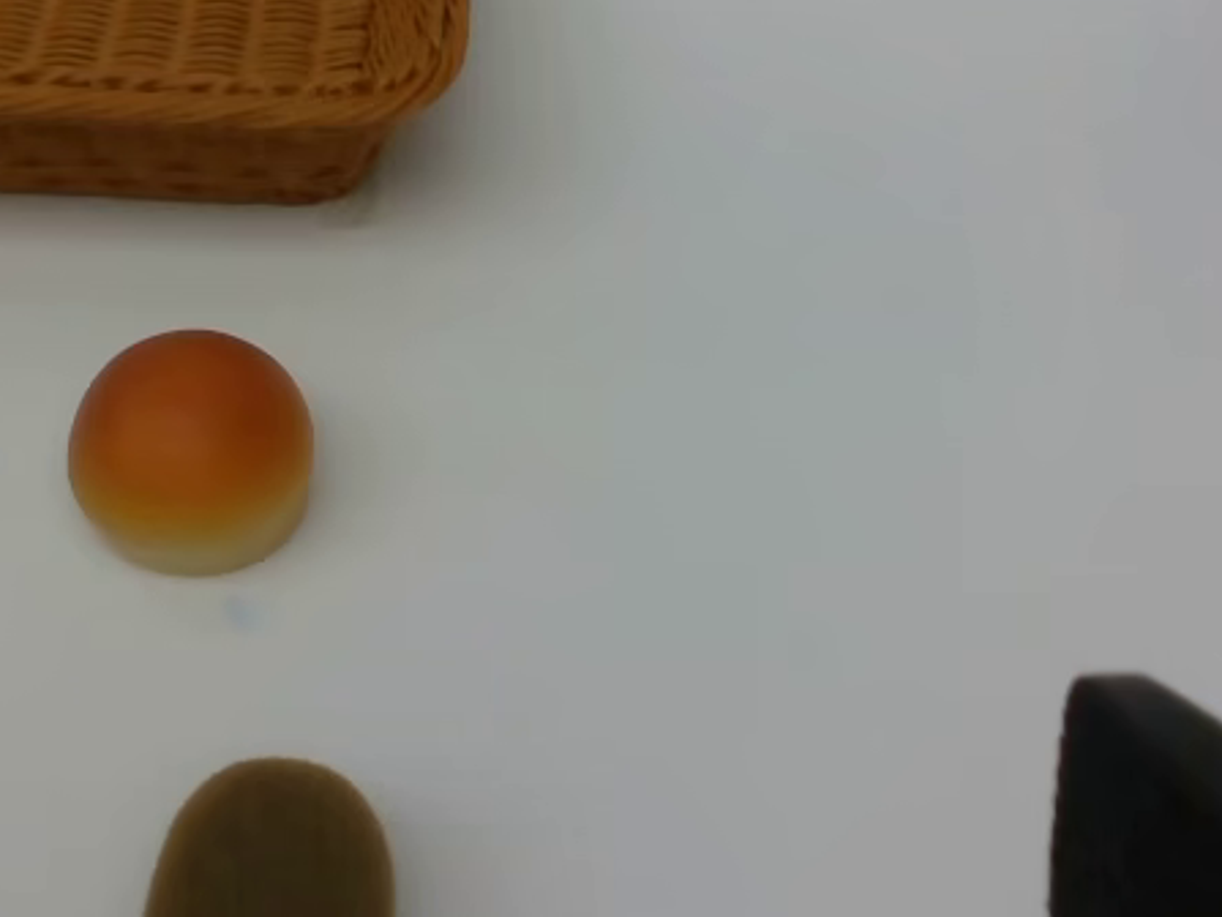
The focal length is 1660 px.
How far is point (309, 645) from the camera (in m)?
0.44
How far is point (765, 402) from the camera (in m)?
0.50
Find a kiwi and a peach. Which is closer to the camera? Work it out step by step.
Kiwi: pixel (265, 885), depth ≈ 34.7 cm
Peach: pixel (189, 451), depth ≈ 42.6 cm
Depths: 34.7 < 42.6
Closer to the camera: kiwi
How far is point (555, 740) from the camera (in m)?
0.42
